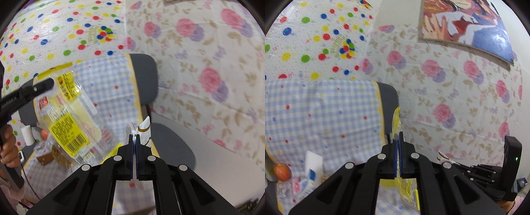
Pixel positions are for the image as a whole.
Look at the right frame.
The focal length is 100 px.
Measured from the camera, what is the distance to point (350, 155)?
1.306 ft

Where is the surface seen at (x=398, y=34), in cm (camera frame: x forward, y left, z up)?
(57.8, -0.9, 55.5)

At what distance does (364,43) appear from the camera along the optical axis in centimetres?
64.4

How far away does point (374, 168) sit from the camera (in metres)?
0.062

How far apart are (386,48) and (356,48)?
21.9 cm

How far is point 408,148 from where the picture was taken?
0.092 metres

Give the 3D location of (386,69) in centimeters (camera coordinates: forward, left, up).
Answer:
(66.0, 7.7, 29.1)

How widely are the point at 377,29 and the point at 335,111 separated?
2.435ft

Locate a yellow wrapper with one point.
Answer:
(396,119)

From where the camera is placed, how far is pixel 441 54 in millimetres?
505

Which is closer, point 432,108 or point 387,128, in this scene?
point 387,128

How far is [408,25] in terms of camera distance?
53.4cm

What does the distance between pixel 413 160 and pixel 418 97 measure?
56.1 centimetres

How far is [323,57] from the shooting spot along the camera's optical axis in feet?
1.302

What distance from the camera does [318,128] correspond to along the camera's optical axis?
29.0 cm

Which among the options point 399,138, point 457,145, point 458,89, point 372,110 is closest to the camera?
point 399,138

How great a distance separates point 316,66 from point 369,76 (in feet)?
1.328
